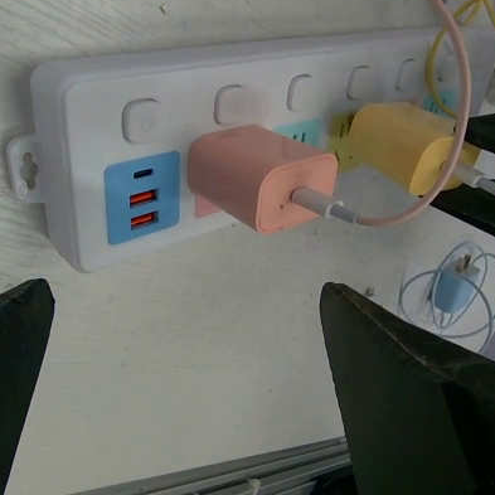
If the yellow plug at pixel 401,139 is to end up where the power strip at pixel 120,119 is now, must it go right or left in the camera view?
left
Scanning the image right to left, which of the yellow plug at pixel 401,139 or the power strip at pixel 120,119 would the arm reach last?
the power strip
